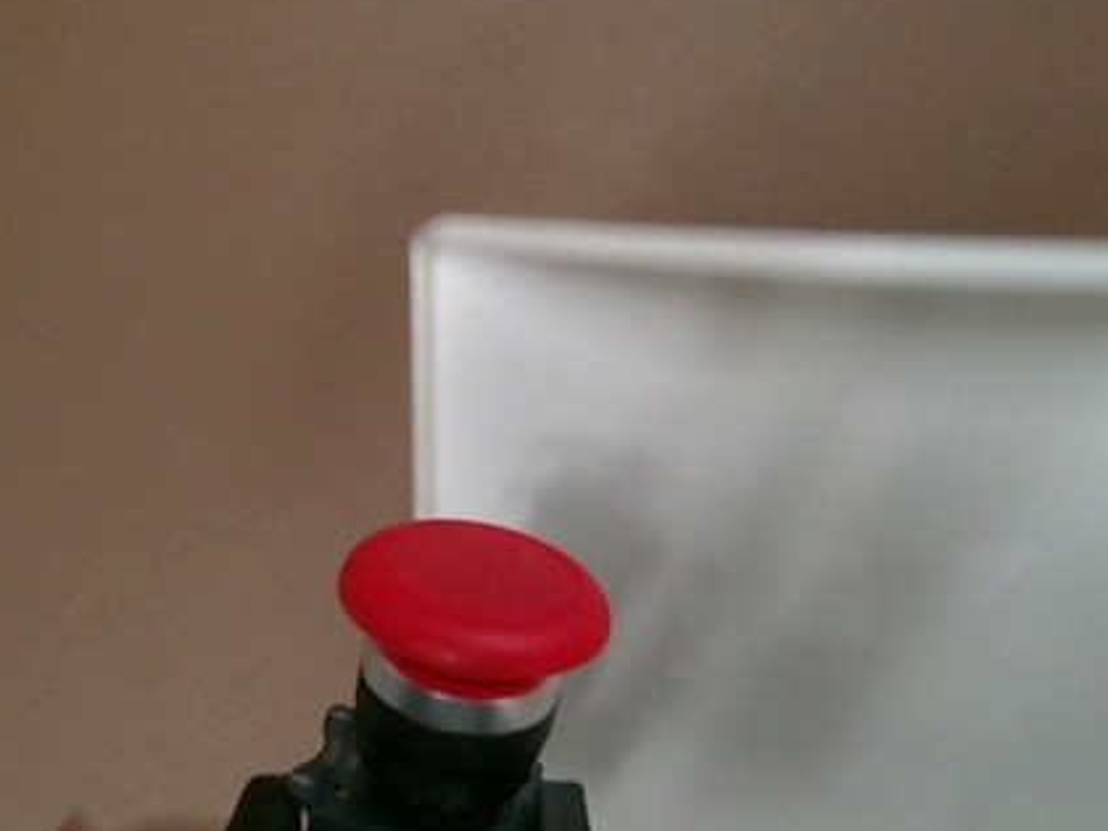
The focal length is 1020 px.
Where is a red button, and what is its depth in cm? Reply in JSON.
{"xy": [478, 610], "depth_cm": 14.5}
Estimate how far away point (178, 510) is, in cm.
40.4
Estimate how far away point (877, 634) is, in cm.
22.0
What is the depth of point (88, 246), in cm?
37.7
